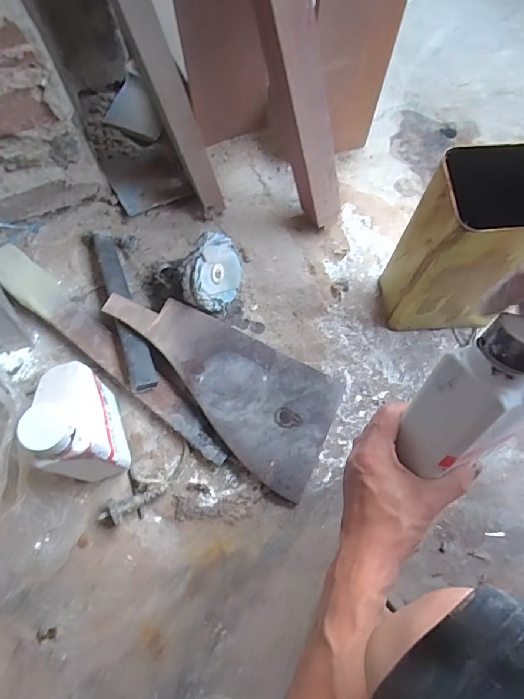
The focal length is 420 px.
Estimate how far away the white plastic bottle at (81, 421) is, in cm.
46.8
